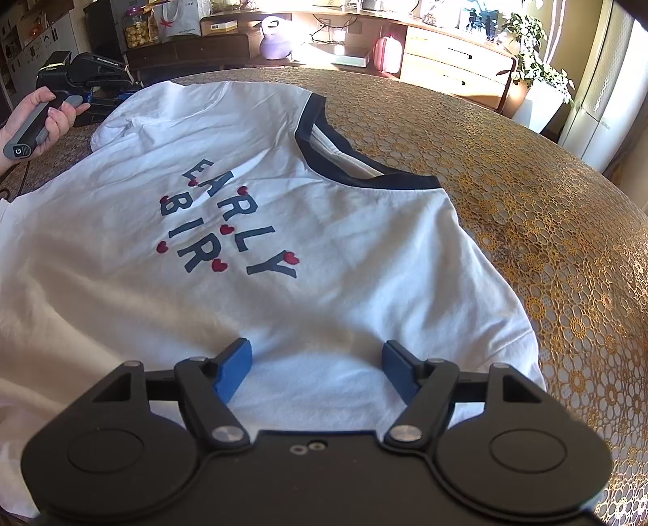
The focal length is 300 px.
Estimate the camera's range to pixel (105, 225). 20.8 cm
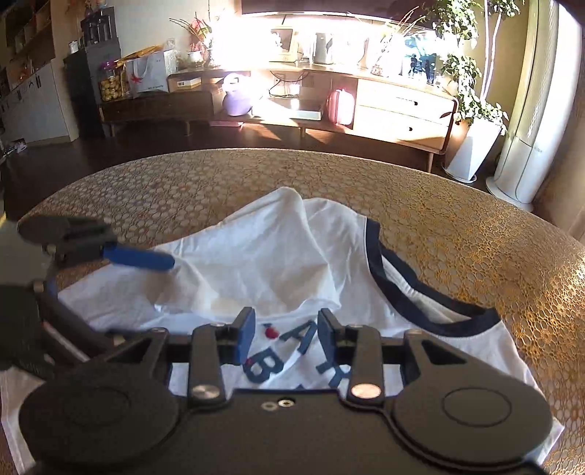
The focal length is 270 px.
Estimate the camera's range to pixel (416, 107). 113.1 cm
